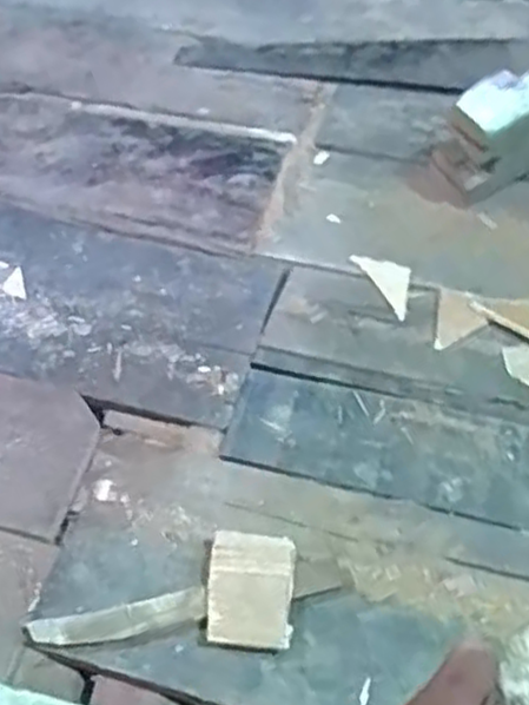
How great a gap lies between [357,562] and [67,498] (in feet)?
0.78

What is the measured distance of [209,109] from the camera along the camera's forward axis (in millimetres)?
989

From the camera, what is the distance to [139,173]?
912mm

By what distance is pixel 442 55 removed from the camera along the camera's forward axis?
100.5 cm

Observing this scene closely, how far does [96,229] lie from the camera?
0.87 meters

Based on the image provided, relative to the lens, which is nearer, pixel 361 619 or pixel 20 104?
pixel 361 619

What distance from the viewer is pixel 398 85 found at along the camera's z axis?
100.9cm

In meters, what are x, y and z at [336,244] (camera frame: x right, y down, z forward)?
(0.072, -0.109, 0.862)

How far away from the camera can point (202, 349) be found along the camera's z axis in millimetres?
787

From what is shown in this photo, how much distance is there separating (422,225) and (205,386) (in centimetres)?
29.1

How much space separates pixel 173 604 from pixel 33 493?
0.498ft

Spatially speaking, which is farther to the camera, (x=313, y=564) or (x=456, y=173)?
(x=456, y=173)

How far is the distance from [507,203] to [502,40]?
27.8cm

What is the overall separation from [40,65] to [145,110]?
166 mm

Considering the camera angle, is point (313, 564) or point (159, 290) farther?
point (159, 290)

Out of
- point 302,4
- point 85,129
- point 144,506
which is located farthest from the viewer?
point 302,4

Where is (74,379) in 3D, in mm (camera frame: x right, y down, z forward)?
(-171, 24, 761)

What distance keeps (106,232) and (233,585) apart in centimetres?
40.3

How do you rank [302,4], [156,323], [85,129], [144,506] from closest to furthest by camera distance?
[144,506], [156,323], [85,129], [302,4]

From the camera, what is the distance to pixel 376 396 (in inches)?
29.74

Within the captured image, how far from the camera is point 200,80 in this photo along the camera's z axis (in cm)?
101.4

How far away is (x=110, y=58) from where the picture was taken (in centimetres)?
101.9

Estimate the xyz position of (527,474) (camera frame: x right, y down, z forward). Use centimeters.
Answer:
(21.4, 9.9, 70.9)
